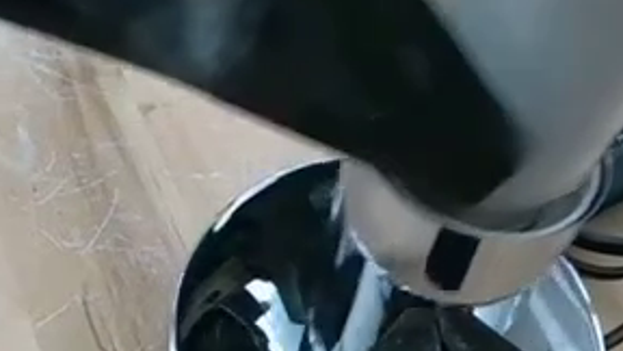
Camera distance of the spot at pixel <14, 115>? Tell me briefly.
Approximately 20.5 centimetres.
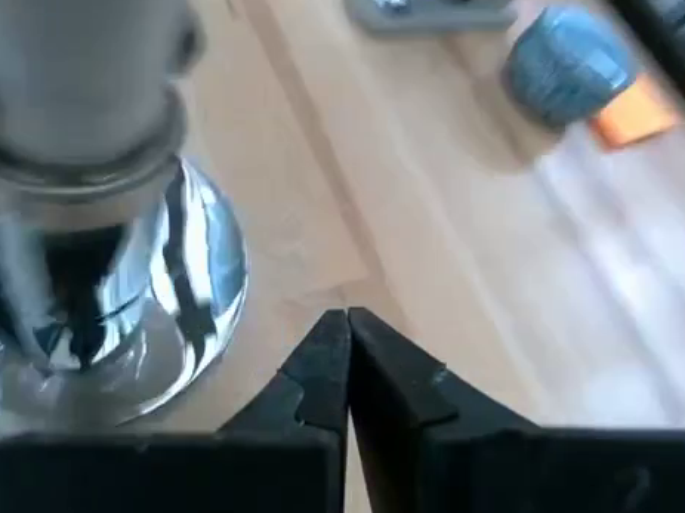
Camera distance of the spot at pixel <583, 219>? Tell me briefly.
Approximately 26.0 centimetres.
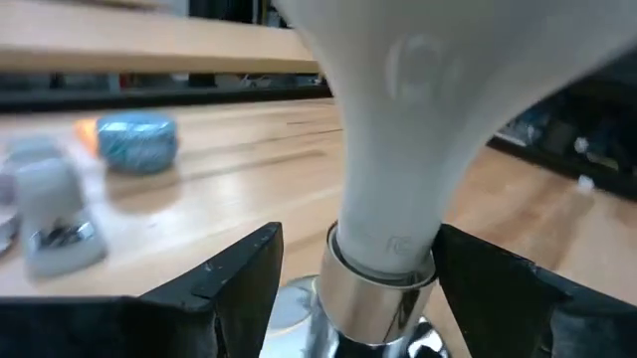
Camera distance of the lightbulb at pixel <418, 119>? Tell me briefly.
Approximately 6.7 centimetres.
